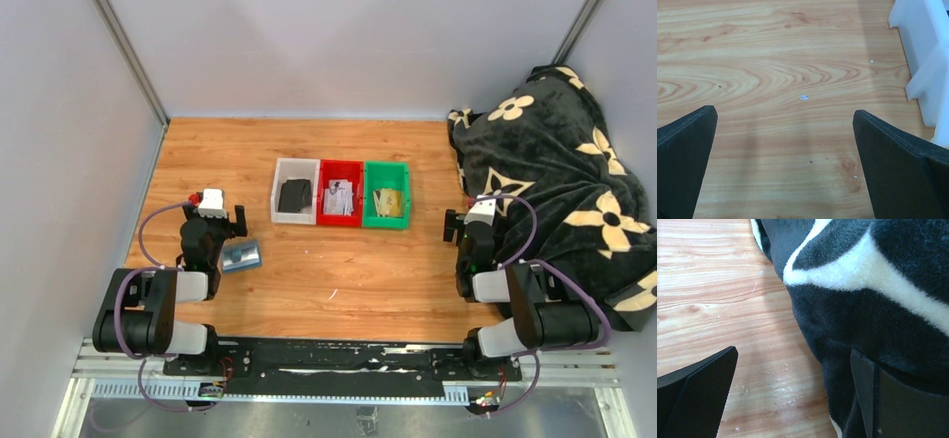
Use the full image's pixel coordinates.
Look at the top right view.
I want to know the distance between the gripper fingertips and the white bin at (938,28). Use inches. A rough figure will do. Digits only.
5
